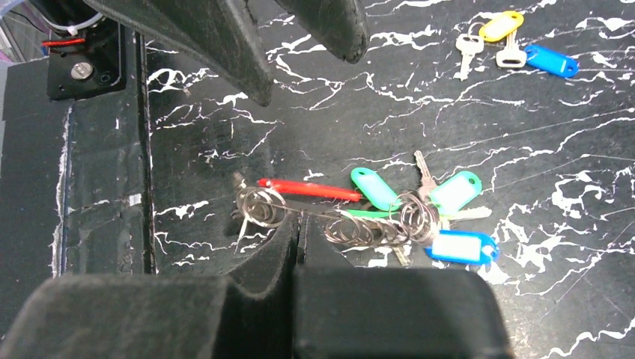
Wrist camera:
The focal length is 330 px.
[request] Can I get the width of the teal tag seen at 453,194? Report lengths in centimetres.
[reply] Around 2.3 cm across.
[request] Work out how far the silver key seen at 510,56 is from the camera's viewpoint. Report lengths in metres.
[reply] The camera is 0.292 m from the silver key seen at 510,56.
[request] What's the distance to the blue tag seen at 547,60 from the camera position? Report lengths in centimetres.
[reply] Approximately 29.0 cm.
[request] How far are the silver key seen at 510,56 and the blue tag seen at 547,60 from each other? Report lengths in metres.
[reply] Best guess: 0.033 m.
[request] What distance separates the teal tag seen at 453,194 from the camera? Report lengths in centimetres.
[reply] Its depth is about 24.9 cm.
